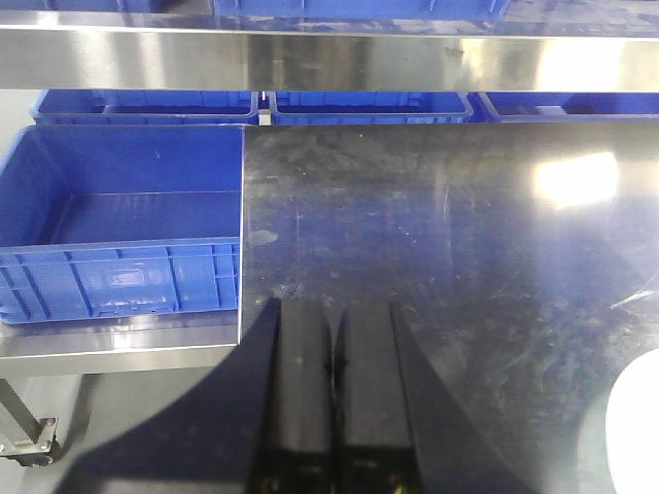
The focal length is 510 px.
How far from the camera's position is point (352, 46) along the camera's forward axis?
0.47 m

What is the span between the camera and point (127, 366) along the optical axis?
32.17 inches

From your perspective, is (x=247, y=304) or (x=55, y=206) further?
(x=55, y=206)

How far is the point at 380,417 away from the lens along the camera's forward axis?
0.08m

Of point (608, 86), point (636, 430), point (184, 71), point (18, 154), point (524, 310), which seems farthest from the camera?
point (18, 154)

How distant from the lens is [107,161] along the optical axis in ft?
3.30

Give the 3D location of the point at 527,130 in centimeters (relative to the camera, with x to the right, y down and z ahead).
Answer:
(22.5, -10.1, 54.7)

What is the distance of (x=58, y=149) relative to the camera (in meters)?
0.98

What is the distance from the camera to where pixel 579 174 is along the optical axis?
498 millimetres

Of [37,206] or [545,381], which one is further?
[37,206]

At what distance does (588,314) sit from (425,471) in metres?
0.37

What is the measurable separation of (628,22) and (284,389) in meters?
0.56

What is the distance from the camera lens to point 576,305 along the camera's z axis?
1.262ft

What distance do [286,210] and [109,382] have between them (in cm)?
93.5

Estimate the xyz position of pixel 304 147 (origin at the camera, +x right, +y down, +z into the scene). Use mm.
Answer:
(-12, -78, 515)

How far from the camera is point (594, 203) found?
470mm

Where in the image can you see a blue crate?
(114, 206)

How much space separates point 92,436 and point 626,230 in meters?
1.07
